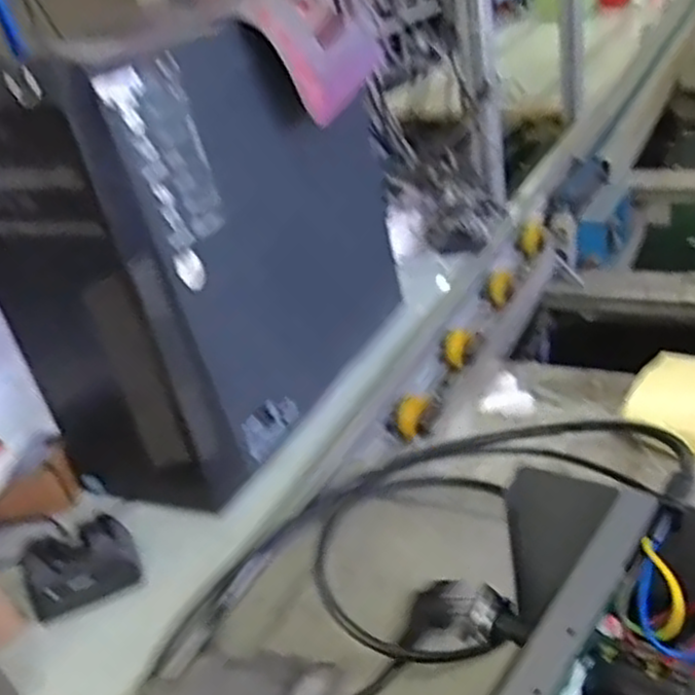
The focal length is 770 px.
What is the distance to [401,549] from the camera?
62.9 cm

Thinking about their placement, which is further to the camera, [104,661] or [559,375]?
[559,375]

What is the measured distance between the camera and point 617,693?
331 millimetres

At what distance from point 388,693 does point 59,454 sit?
0.428 meters

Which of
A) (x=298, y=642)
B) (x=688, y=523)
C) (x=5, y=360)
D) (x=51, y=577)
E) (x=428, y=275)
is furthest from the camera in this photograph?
(x=428, y=275)

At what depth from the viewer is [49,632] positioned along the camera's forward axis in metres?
0.636

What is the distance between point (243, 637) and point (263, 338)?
0.353 m

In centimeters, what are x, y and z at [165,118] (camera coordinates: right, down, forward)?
(-13.2, -16.8, 65.0)

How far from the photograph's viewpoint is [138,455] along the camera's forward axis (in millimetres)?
739

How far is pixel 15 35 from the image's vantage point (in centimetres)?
107.5

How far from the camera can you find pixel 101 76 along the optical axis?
23.68 inches

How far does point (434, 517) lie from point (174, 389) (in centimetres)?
24.3

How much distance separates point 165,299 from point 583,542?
0.390 metres

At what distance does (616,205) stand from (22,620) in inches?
48.42

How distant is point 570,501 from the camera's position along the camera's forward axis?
0.409 metres

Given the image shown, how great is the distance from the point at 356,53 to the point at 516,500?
0.538m

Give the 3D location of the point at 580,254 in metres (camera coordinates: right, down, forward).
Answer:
(0.399, -0.156, 1.301)

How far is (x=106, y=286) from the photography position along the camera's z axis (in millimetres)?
647

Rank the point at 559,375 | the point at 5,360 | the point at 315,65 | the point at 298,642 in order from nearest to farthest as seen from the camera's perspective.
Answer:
the point at 298,642
the point at 315,65
the point at 5,360
the point at 559,375

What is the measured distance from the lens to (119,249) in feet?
2.036

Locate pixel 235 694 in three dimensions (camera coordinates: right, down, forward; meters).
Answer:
(-0.068, 0.213, 0.460)

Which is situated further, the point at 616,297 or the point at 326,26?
the point at 616,297

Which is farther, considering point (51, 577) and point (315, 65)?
point (315, 65)
